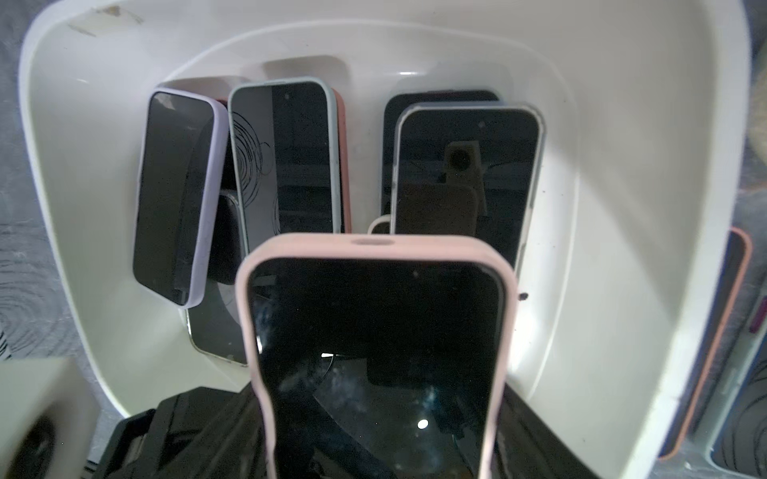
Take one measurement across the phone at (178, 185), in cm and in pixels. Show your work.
True size ≈ 14.9 cm
Edge pixels: (162, 296), (192, 93)
Apparent size = √((192 - 162)² + (296 - 93)²) = 205 px
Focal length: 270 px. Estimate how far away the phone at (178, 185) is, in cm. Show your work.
Depth = focal length · true size / apparent size = 270 · 14.9 / 205 = 19.6 cm
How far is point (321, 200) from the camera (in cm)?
17.9
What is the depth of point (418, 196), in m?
0.155
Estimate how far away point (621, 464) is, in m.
0.117
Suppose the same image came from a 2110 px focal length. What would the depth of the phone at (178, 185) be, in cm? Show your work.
Depth = focal length · true size / apparent size = 2110 · 14.9 / 205 = 153.4 cm
